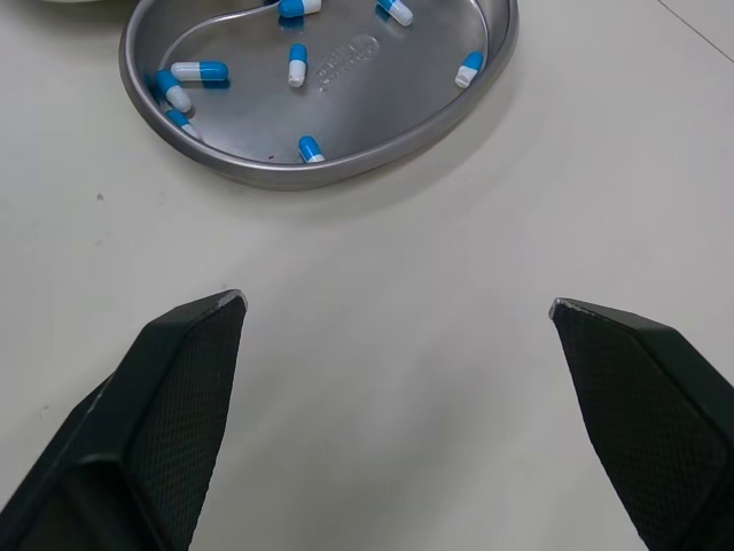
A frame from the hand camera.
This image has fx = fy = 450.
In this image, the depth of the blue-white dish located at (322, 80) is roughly 20.0 cm.
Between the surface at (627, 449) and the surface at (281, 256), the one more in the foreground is the surface at (627, 449).
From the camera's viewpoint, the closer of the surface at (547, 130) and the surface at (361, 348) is the surface at (361, 348).
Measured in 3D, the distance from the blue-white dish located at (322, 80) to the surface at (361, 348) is 12.2 cm.
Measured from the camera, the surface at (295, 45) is 20.0 cm away.
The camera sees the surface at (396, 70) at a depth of 20.7 cm.
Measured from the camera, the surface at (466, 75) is 20.4 cm away.
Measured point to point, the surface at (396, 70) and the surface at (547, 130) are 7.6 cm apart.
